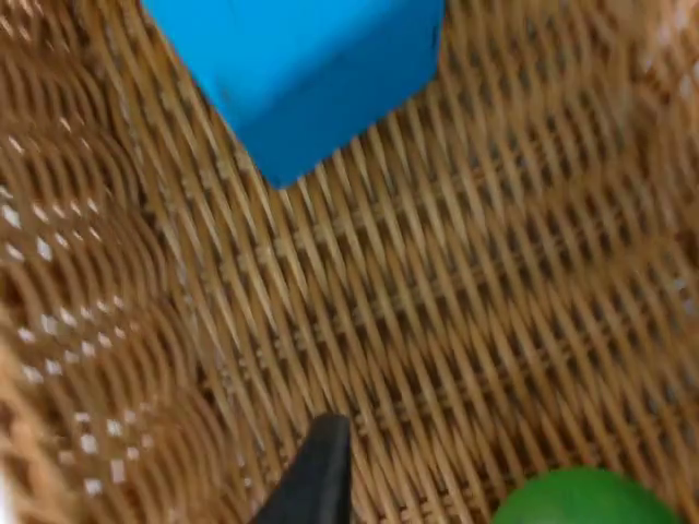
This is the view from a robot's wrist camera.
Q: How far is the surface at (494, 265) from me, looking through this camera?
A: Roughly 17.8cm
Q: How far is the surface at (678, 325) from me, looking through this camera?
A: Roughly 17.3cm
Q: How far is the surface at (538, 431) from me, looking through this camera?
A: Roughly 17.4cm
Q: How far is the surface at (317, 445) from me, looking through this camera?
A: Roughly 10.1cm
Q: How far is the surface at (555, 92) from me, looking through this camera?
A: Roughly 18.1cm
